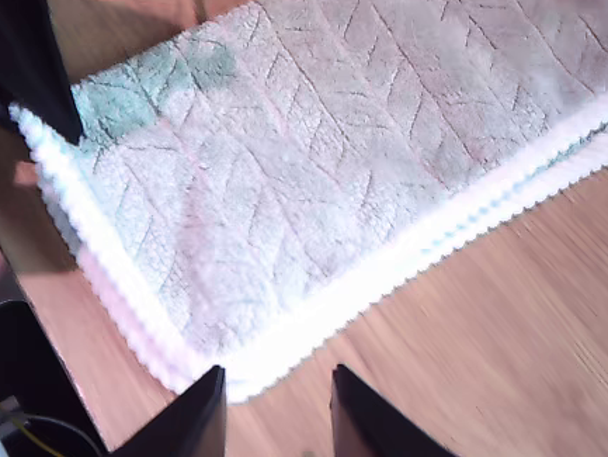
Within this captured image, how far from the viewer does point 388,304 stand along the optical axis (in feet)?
0.80

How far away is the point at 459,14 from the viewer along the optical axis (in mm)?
299

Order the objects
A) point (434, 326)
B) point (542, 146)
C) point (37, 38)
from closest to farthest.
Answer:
point (37, 38) < point (434, 326) < point (542, 146)

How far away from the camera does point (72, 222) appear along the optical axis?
235mm

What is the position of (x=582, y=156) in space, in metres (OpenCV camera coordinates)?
(0.117, -0.030, 0.278)

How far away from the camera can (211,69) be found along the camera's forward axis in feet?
0.89

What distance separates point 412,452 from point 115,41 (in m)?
0.23

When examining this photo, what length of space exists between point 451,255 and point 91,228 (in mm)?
139

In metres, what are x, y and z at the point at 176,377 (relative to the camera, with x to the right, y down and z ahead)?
(-0.045, 0.053, 0.222)

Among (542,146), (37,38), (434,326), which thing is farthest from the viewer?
(542,146)

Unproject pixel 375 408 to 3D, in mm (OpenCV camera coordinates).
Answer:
(12, 31, 109)

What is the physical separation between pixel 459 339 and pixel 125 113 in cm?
16.0

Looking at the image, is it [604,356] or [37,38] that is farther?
[604,356]

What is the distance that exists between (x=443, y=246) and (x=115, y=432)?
0.460 ft

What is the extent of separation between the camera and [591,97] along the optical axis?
0.29 metres

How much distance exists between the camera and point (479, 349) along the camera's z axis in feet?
0.79

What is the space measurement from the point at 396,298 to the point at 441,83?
0.328 feet

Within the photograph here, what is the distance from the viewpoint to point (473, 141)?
273mm

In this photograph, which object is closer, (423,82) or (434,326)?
(434,326)

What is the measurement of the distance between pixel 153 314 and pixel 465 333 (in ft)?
0.38

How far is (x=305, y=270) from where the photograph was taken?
24.1 centimetres

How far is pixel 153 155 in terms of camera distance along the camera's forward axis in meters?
0.25
